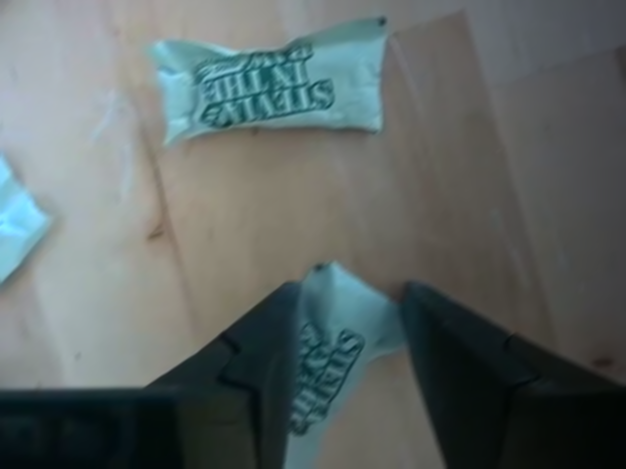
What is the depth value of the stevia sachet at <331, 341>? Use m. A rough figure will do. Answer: roughly 0.11 metres
